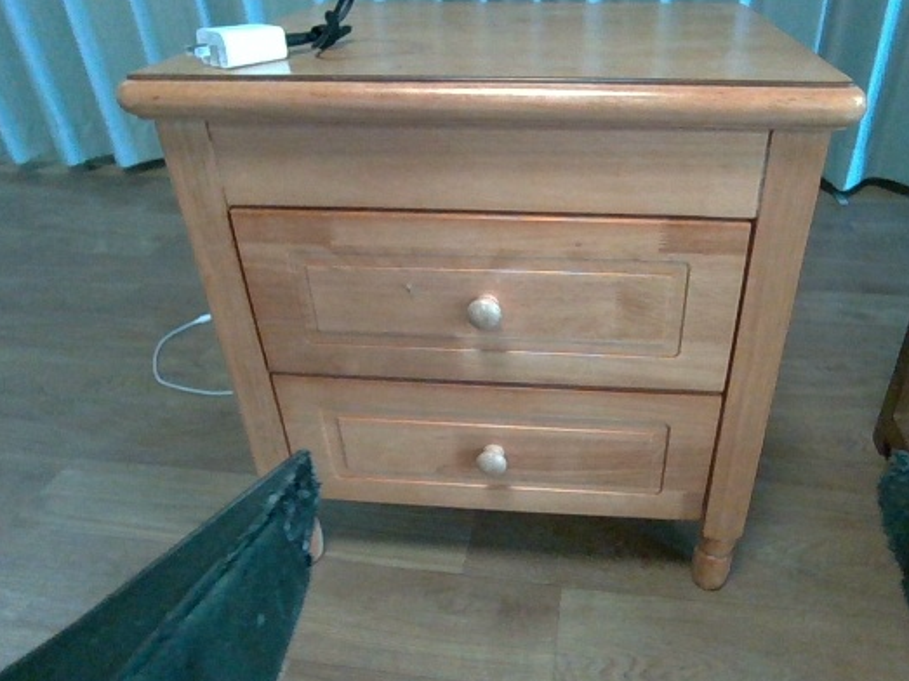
(1) How should I move, left or right, to get my gripper in line with the round knob at (487, 313)? Use a full sentence.
Solution: The round knob at (487, 313) lies to the gripper's left.
(2) How much reach is still needed along the approach axis to get level with the round knob at (487, 313)? Use a full sentence.
Solution: The along-axis distance from the fingertips to the round knob at (487, 313) works out to 14.6 in.
